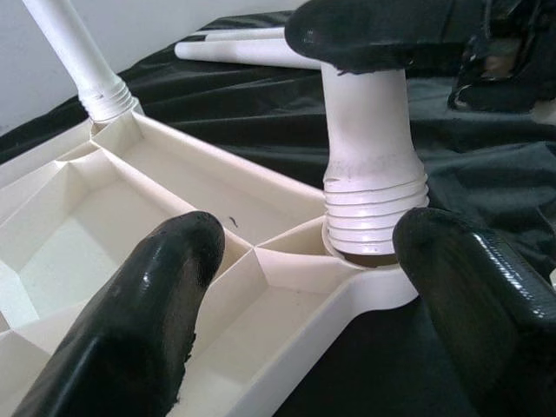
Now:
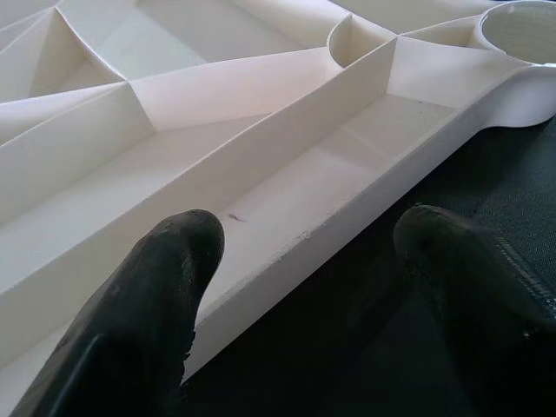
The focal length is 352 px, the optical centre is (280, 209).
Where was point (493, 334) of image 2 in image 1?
on the gripper
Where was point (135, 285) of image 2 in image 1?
on the gripper
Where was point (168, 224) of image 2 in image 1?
on the gripper
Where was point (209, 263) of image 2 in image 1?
on the gripper
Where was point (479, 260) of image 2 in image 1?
on the gripper
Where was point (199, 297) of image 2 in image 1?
on the gripper
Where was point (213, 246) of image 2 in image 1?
on the gripper
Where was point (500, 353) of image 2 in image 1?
on the gripper
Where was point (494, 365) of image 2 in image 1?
on the gripper
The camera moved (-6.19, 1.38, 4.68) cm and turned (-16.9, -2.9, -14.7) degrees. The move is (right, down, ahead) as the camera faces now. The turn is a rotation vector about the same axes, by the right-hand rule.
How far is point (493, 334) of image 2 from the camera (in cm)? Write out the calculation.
Same point in image 1: it moves with the camera, so can't triangulate
Depth by eye ≈ 6.3 cm
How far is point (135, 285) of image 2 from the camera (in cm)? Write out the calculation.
Same point in image 1: it moves with the camera, so can't triangulate
Depth by eye ≈ 6.5 cm
